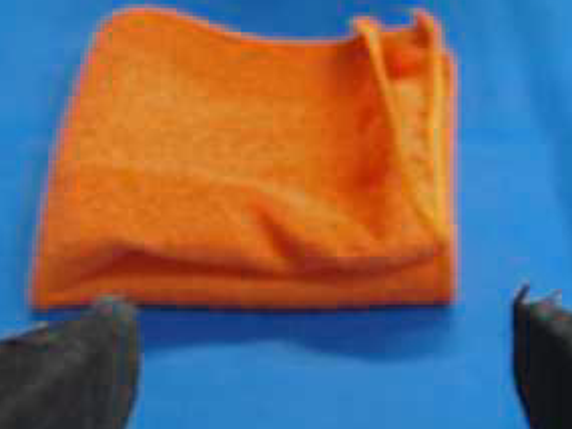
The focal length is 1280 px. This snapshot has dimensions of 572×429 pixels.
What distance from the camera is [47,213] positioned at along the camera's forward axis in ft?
1.453

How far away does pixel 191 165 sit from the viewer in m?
0.464

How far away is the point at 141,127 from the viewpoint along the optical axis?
0.482 metres

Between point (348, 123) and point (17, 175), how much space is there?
127 millimetres

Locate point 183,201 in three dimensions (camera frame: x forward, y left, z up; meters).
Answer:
(0.441, 0.035, 0.004)

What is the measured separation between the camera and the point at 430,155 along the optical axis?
462 millimetres

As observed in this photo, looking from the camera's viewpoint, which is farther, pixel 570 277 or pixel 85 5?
pixel 85 5

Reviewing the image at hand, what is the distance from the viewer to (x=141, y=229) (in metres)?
0.430

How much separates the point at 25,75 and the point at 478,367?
23.7cm

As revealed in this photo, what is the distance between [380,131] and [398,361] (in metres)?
0.095

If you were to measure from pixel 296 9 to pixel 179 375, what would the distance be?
8.51 inches

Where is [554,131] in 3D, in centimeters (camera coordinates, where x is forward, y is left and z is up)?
(50.3, -10.5, 3.3)

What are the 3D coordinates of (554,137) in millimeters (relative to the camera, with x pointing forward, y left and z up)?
(501, -105, 30)

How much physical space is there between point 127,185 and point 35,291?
0.049m

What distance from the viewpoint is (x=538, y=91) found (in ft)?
1.718

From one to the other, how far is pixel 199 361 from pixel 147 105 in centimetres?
12.0

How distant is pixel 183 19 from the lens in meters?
0.536

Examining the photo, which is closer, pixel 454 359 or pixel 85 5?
pixel 454 359

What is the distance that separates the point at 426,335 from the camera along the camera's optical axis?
42.4 cm

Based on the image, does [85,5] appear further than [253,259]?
Yes

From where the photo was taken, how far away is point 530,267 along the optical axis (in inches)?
17.56
